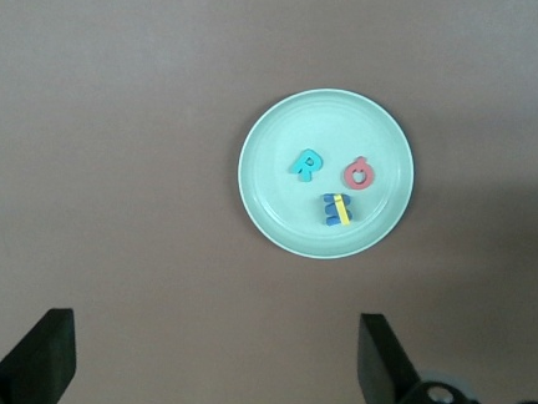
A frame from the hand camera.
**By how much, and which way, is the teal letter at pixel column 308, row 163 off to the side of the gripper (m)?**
0.081 m to the right

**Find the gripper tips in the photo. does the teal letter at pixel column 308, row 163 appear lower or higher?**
higher

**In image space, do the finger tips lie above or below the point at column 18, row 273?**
below

